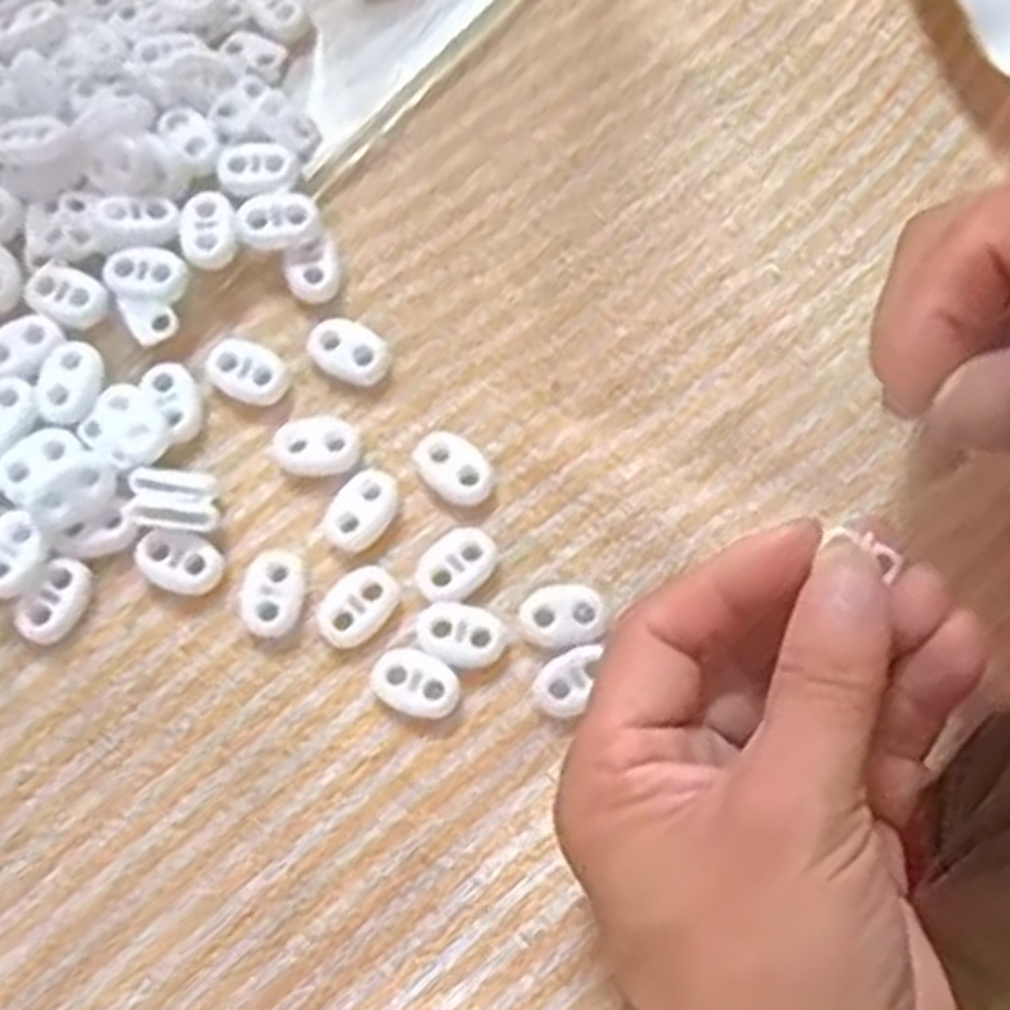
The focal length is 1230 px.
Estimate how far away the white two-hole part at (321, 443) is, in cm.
32.4
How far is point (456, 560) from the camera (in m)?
0.314
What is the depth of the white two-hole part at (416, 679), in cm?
30.8
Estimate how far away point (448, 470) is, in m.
0.321
